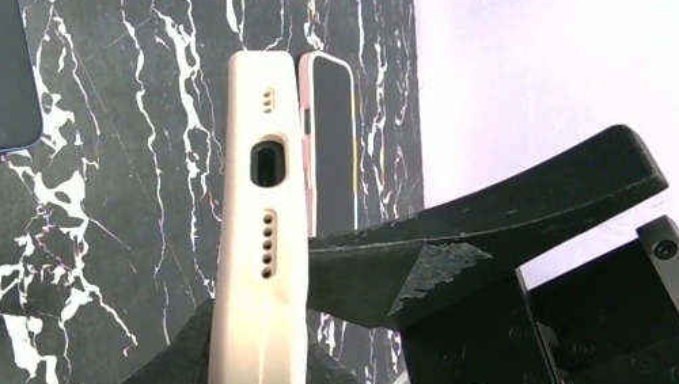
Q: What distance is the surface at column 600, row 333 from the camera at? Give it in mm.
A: 187 mm
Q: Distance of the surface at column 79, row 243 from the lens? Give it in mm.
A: 264 mm
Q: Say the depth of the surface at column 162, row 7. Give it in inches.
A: 12.6 in
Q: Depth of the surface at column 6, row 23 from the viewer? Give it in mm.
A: 229 mm
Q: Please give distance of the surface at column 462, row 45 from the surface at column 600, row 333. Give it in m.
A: 0.560 m
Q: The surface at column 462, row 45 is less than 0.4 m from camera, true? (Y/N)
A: N
